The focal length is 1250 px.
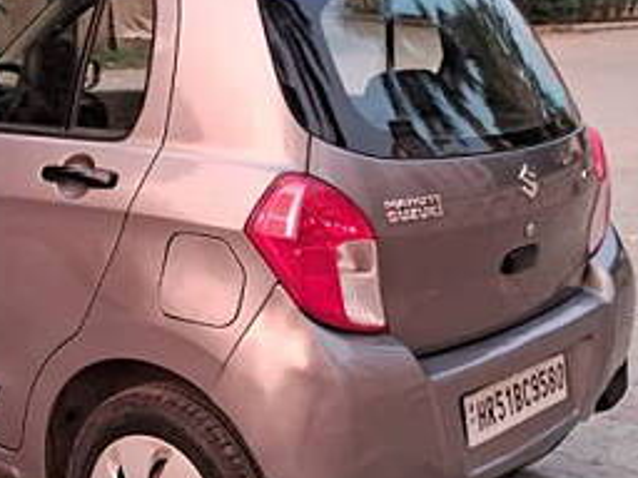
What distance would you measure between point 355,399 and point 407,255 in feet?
1.24

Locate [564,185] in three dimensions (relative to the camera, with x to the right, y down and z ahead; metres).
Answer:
(0.66, -0.15, 3.50)

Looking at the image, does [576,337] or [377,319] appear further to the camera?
[576,337]

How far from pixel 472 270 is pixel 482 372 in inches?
9.8

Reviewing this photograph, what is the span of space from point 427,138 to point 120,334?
884mm

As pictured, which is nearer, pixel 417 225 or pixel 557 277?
pixel 417 225

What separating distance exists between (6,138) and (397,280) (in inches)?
43.8

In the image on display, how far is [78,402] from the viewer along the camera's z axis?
3.16m

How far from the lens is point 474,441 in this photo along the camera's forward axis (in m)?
3.07

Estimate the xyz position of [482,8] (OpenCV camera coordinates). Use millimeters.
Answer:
(447, -639, 3551)

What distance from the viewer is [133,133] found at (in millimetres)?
3033

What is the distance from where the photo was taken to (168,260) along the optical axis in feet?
9.47

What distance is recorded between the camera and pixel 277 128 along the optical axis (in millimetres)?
2848

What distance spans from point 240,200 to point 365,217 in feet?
0.92

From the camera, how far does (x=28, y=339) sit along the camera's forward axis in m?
3.16

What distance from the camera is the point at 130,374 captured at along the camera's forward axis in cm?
305

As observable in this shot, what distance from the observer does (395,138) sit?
9.88ft

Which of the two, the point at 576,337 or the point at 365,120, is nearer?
the point at 365,120

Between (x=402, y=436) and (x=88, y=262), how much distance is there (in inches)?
33.8

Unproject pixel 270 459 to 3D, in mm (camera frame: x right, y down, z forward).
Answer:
(-108, 488, 2767)

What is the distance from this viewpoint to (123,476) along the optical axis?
9.89ft
